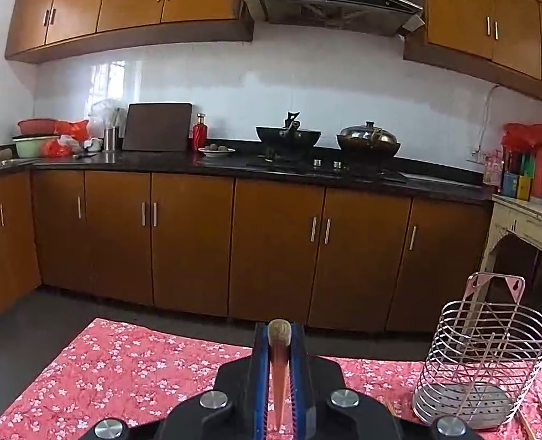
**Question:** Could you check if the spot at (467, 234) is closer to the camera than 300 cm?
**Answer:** Yep

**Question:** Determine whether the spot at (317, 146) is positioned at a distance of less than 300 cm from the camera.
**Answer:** Yep

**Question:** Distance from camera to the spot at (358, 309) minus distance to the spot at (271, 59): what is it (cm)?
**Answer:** -31

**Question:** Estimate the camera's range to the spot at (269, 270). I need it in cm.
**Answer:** 150

